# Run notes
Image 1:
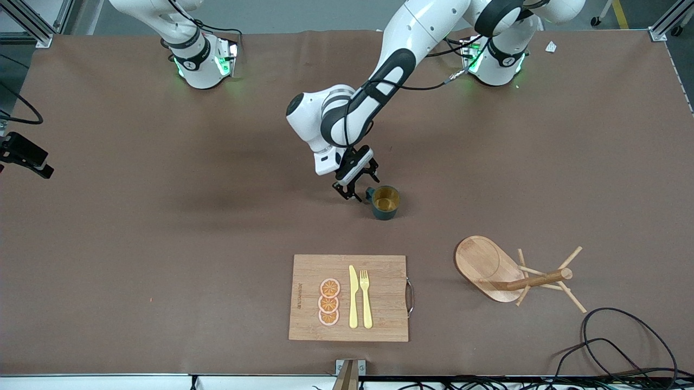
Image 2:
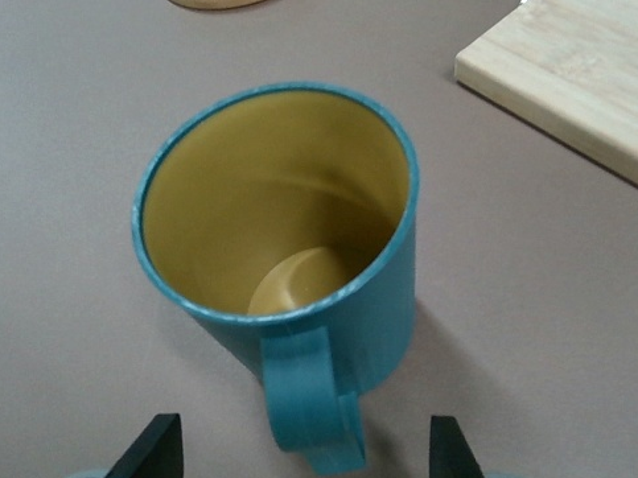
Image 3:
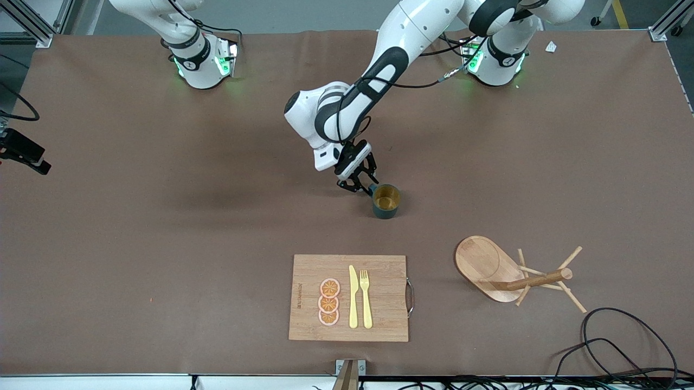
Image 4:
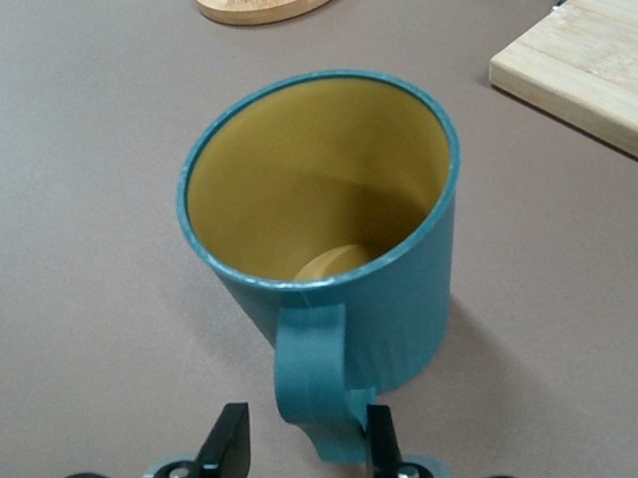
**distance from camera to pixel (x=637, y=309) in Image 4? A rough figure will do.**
approx. 20 centimetres

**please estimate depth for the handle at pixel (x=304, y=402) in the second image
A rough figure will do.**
approx. 13 centimetres

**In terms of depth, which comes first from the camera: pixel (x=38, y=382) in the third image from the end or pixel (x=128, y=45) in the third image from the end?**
pixel (x=38, y=382) in the third image from the end

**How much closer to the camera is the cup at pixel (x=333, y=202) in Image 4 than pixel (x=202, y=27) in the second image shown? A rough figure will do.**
16 centimetres

